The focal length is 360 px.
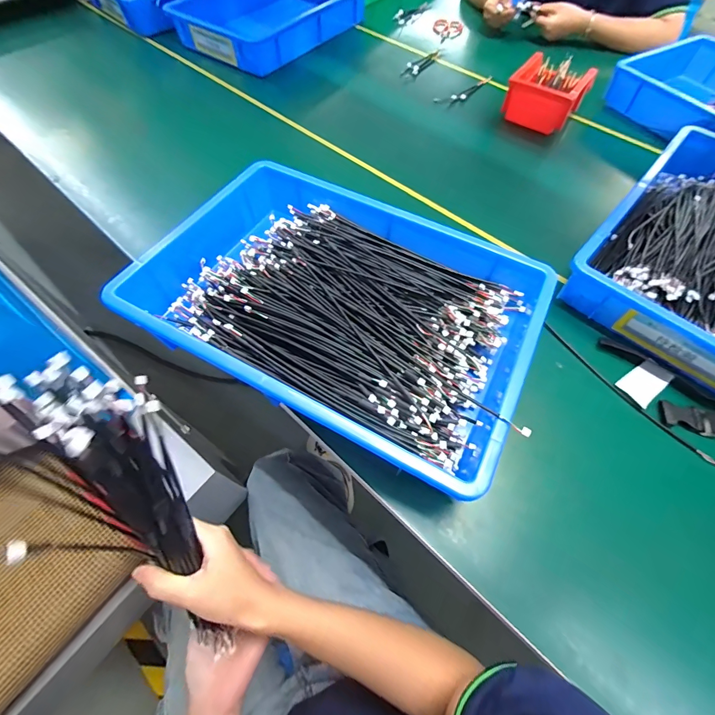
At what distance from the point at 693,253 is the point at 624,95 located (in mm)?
450

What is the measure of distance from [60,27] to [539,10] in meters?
1.235

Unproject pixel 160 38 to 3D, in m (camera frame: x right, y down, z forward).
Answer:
(-0.473, -0.767, 0.838)

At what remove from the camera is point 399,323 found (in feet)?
1.342

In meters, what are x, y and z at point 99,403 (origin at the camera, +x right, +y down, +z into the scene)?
(-0.159, 0.027, 0.233)

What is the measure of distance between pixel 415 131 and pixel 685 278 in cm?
66.0

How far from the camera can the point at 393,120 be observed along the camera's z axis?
2.733 ft

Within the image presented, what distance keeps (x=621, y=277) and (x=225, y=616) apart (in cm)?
57.1

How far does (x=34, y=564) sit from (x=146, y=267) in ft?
1.312

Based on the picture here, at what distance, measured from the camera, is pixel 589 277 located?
1.392 feet

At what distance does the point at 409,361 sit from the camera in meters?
0.393

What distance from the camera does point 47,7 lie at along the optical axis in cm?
89.4

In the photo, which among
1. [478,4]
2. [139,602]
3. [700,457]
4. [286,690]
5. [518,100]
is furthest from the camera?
[478,4]

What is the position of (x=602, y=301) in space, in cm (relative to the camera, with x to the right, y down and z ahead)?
(30.5, -7.2, 43.9)

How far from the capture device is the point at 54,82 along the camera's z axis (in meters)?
0.957

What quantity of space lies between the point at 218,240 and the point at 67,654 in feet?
1.821

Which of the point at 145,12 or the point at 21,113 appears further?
the point at 21,113

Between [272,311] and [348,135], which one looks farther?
[348,135]

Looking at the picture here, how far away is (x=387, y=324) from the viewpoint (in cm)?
41.1

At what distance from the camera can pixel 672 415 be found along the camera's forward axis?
402 mm

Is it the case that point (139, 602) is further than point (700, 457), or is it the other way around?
point (139, 602)

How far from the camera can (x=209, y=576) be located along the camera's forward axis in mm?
330

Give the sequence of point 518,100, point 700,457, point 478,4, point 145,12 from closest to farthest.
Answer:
point 700,457 → point 518,100 → point 145,12 → point 478,4
